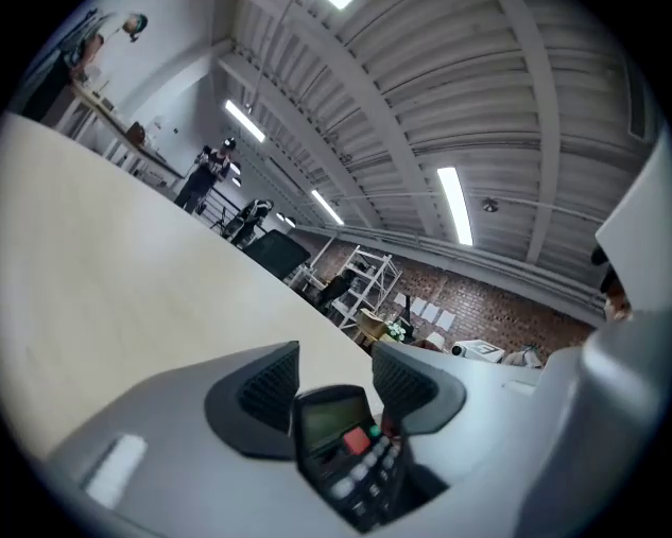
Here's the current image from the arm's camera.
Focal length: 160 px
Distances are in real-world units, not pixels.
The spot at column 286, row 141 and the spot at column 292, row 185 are four feet apart.
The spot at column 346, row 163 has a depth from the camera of ten feet.
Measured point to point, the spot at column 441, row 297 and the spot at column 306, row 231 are fifteen feet apart.
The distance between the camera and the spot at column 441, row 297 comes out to nine feet.
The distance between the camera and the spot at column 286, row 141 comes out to eleven feet.
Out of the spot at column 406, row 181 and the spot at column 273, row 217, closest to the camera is the spot at column 406, row 181.
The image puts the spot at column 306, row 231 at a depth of eighteen feet.
